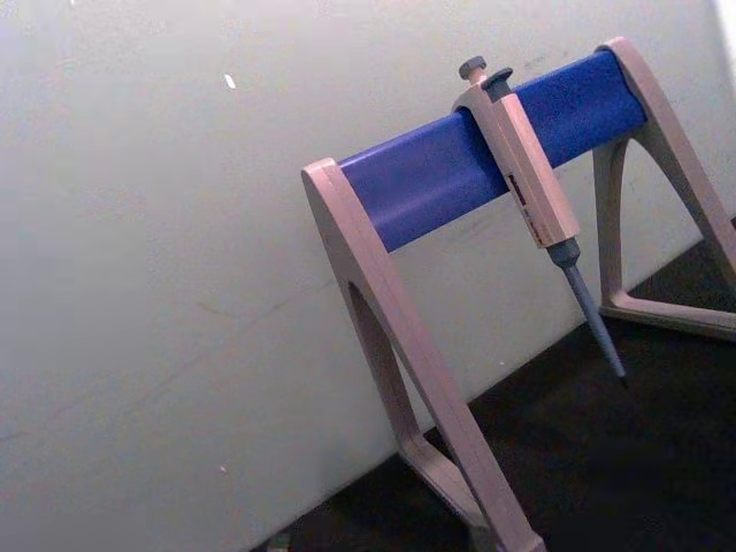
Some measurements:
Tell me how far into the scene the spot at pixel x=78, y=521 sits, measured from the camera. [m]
0.350

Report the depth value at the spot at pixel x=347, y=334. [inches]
15.6

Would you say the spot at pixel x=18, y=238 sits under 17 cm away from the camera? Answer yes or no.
no

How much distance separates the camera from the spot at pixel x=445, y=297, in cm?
41.6

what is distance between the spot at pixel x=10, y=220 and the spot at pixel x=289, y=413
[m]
0.250

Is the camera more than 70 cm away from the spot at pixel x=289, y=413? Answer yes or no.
no

